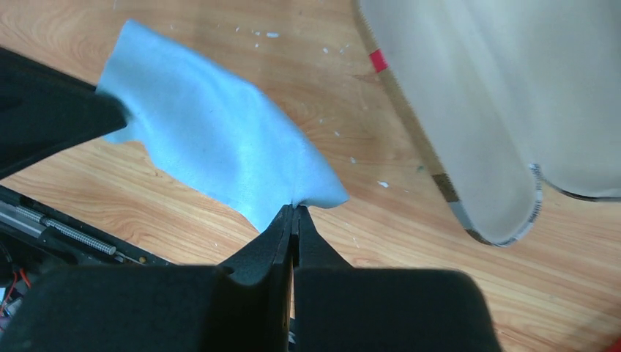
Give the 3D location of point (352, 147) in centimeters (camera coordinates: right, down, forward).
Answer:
(3.1, -1.8, 21.4)

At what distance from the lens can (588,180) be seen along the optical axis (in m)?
0.179

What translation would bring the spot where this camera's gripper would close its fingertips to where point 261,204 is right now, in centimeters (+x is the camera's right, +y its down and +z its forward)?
(-1.6, -0.5, 0.3)

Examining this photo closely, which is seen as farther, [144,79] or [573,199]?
[573,199]

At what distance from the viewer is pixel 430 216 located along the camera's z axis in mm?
210

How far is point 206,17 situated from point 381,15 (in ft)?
0.399

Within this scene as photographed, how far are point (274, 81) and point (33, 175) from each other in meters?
0.280

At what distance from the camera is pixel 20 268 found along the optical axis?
0.338 metres

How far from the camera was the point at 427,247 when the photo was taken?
216mm

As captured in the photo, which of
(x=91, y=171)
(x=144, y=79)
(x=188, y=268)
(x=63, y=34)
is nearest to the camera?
(x=188, y=268)

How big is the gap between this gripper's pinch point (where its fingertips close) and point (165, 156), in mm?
72

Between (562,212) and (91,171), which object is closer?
(562,212)

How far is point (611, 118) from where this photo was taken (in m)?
0.169

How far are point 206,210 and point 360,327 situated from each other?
0.823ft

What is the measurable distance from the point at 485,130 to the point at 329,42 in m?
0.110

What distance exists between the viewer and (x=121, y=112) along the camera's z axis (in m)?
0.139

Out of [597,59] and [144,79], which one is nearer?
[144,79]

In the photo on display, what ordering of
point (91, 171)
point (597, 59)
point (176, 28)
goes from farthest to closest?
point (91, 171) > point (176, 28) > point (597, 59)

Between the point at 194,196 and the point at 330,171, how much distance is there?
0.166 metres

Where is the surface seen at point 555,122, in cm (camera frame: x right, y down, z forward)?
(14.1, -2.9, 17.7)

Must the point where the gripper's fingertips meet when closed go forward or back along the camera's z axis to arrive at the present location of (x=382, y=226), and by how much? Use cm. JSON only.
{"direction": "forward", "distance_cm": 7.3}

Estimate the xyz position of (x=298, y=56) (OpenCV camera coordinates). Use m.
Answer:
(-0.006, -0.078, 0.210)

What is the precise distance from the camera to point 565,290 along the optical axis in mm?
197

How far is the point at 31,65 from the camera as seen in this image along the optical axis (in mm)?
115

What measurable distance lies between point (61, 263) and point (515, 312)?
412 mm

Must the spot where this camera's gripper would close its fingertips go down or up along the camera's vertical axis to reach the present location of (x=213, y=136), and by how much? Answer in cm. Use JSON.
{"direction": "up", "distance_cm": 3.8}

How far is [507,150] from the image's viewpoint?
0.187m
